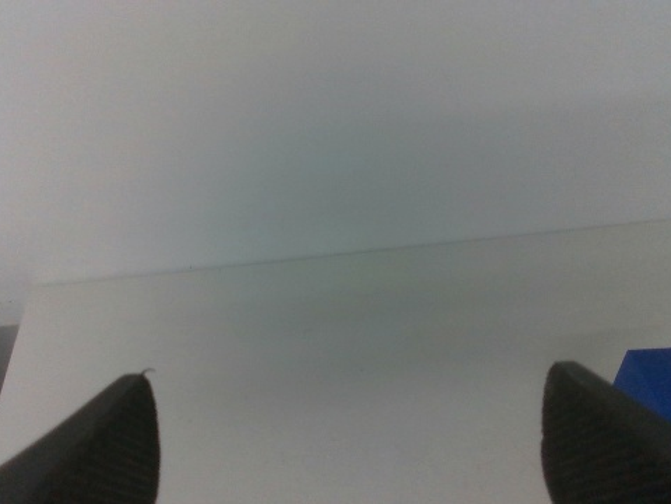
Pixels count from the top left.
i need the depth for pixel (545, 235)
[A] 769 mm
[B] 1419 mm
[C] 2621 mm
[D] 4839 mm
[A]
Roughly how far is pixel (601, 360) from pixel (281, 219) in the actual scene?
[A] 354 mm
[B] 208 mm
[A]
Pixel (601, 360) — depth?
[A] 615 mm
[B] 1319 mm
[A]
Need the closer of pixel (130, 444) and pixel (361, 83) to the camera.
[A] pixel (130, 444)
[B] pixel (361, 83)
[A]
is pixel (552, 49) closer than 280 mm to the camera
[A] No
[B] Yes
[A]
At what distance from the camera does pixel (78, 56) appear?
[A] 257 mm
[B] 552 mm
[B]
